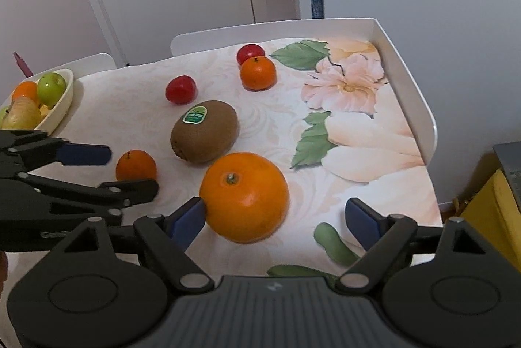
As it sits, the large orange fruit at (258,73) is 3 cm tall.
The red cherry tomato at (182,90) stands 2 cm high.
